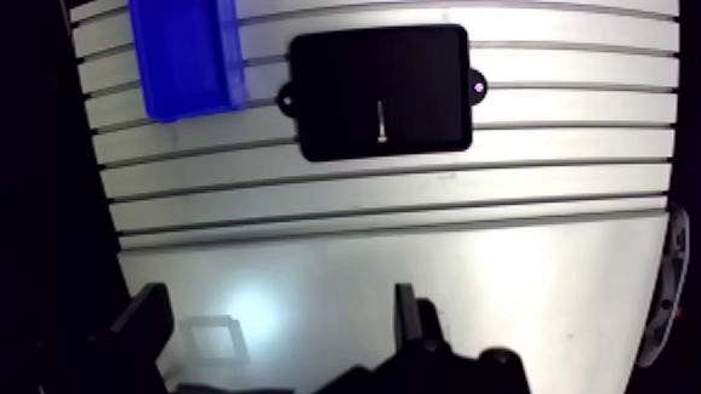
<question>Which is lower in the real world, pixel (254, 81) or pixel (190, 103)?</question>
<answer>pixel (254, 81)</answer>
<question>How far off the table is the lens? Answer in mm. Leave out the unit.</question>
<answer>547</answer>
